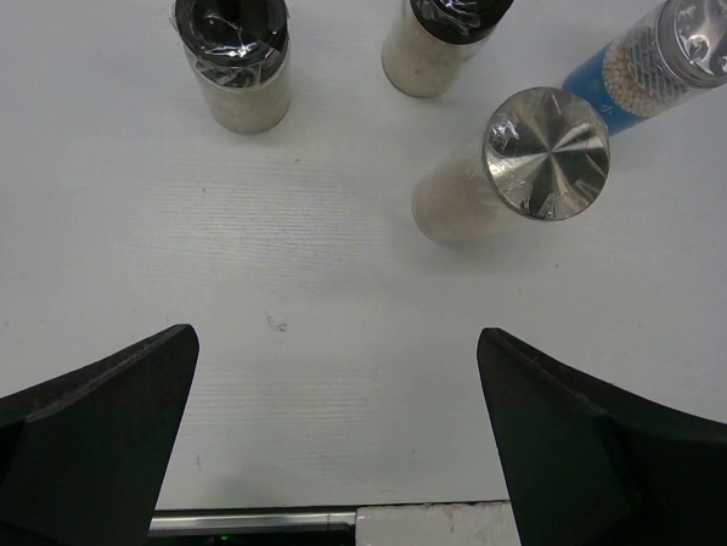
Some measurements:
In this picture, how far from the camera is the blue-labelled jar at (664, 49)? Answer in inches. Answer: 10.5
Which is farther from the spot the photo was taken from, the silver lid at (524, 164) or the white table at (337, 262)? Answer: white table
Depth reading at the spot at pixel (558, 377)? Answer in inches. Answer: 3.9
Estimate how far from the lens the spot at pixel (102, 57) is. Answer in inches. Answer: 13.7
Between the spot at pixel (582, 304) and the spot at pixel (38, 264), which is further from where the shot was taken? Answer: spot at pixel (582, 304)
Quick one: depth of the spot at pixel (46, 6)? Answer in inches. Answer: 13.6
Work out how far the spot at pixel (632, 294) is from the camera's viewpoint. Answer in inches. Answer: 16.0
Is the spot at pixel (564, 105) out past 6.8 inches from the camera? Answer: yes
